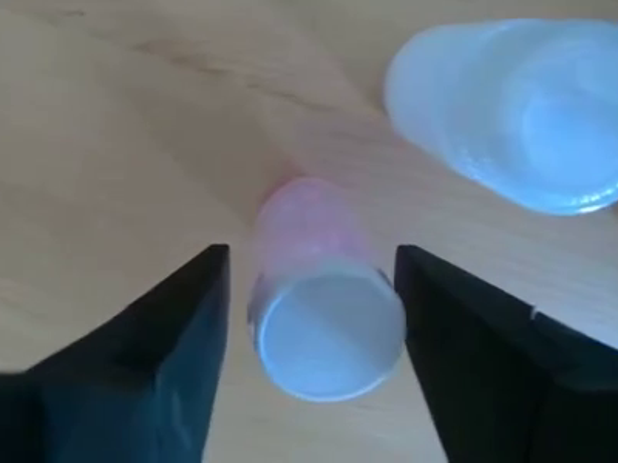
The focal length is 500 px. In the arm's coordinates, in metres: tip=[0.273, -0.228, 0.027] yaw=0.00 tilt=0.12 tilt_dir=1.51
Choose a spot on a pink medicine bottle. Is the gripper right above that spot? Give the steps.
Pink medicine bottle: pixel (314, 304)
Going straight down, the gripper lands at: (317, 265)
Error right in the picture ≈ -0.003 m
Error up in the picture ≈ 0.003 m
Picture right, in the arm's axes = (cos(yaw), sin(yaw)) = (cos(0.00), sin(0.00)) = (1.000, 0.000)
Picture up, in the arm's axes = (-sin(yaw), cos(yaw)) = (0.000, 1.000)
Move = error right * picture right + error up * picture up = -0.003 * (1.000, 0.000) + 0.003 * (0.000, 1.000) = (-0.003, 0.003) m
Goal = tip + move = (0.273, -0.228) + (-0.003, 0.003) = (0.270, -0.225) m
Length of the move = sqrt((-0.003)^2 + 0.003^2) = 0.004 m
Lined up (within 0.02 m)? 0.004 < 0.02, so yes
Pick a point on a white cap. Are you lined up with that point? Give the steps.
White cap: pixel (329, 334)
Going straight down, the gripper lands at: (317, 265)
Error right in the picture ≈ 0.000 m
Error up in the picture ≈ -0.003 m
Picture right, in the arm's axes = (cos(yaw), sin(yaw)) = (cos(0.00), sin(0.00)) = (1.000, 0.000)
Picture up, in the arm's axes = (-sin(yaw), cos(yaw)) = (0.000, 1.000)
Move = error right * picture right + error up * picture up = 0.000 * (1.000, 0.000) + (-0.003) * (0.000, 1.000) = (0.000, -0.003) m
Goal = tip + move = (0.273, -0.228) + (0.000, -0.003) = (0.273, -0.231) m
Length of the move = sqrt(0.000^2 + (-0.003)^2) = 0.003 m
Lined up (within 0.02 m)? 0.003 < 0.02, so yes
